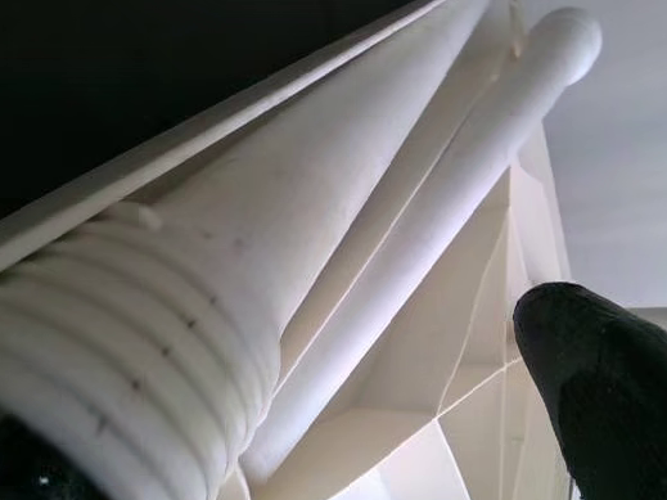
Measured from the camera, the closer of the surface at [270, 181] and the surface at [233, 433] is the surface at [233, 433].
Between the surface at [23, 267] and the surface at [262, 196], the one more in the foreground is the surface at [23, 267].
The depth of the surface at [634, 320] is 0.075 metres.
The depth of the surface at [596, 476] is 0.074 metres.
